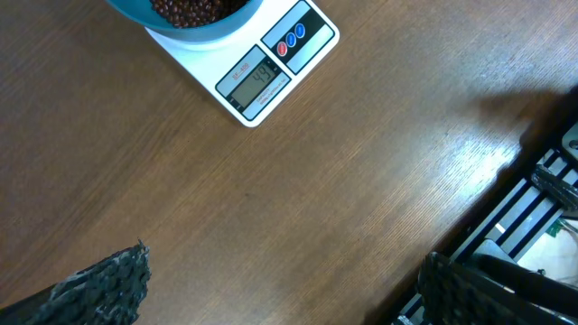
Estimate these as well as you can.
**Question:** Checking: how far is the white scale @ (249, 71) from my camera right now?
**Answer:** around 32.5 centimetres

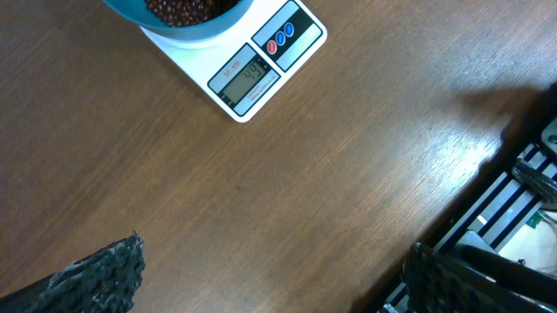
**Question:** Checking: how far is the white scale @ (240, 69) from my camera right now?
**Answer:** around 32.5 centimetres

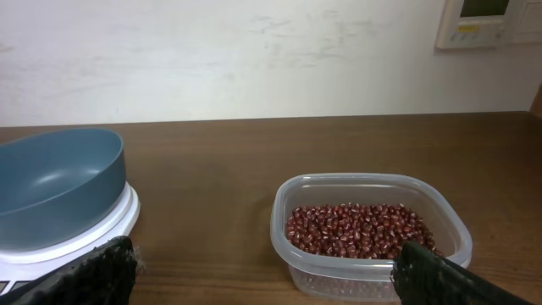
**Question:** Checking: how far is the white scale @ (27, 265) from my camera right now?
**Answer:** around 27.1 centimetres

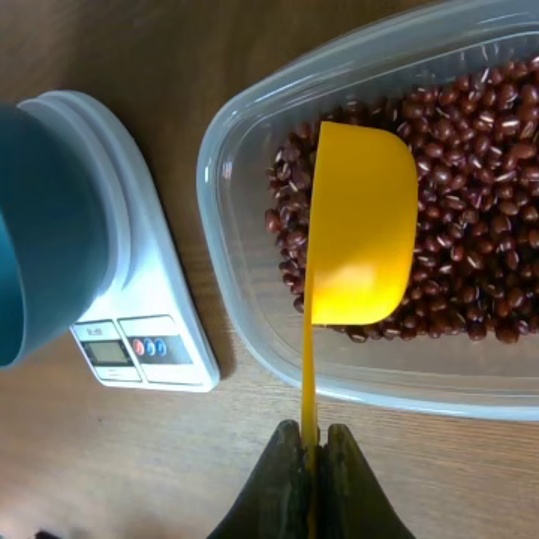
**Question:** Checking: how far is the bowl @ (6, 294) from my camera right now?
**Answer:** around 35.5 centimetres

